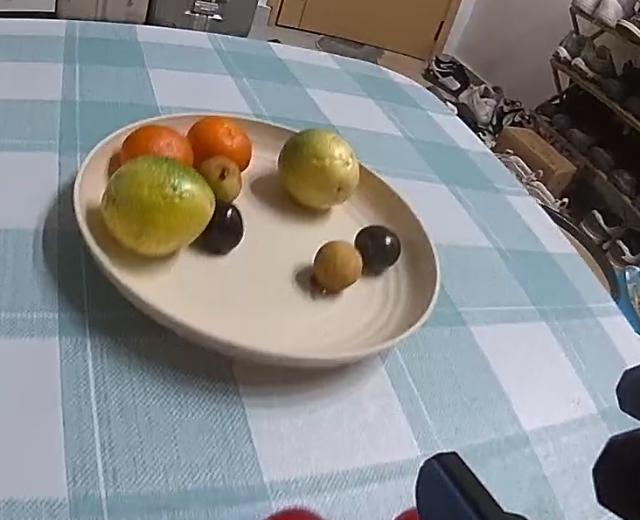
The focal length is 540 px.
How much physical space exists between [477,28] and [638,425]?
2.653 meters

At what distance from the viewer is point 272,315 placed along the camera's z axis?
27.2 centimetres

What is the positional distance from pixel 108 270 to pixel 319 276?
0.383 ft

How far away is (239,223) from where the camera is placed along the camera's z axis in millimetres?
290

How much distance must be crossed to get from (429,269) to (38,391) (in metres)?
0.224

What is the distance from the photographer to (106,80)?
412mm

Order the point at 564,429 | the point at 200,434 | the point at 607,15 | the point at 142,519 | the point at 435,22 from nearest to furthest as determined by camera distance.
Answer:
the point at 142,519 → the point at 200,434 → the point at 564,429 → the point at 607,15 → the point at 435,22

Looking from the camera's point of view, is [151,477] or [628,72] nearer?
[151,477]

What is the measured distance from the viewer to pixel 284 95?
1.633ft

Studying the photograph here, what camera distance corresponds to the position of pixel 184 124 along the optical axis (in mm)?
350

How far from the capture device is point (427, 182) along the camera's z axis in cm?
46.2

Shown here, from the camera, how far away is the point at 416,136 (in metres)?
0.535

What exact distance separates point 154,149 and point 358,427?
18.7cm

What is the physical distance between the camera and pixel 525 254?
43.5 centimetres

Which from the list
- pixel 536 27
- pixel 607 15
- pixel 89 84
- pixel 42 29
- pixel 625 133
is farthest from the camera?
pixel 536 27

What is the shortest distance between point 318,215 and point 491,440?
0.177 meters

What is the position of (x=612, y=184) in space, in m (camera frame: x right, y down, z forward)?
(1.023, -0.265, 1.644)

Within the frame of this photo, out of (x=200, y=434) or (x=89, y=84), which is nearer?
(x=200, y=434)

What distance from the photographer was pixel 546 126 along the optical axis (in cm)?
184.7

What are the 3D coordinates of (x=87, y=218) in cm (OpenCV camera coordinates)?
(-11.9, -2.3, 25.9)

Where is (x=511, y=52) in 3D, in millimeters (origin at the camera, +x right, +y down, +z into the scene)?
(971, -998, 2371)
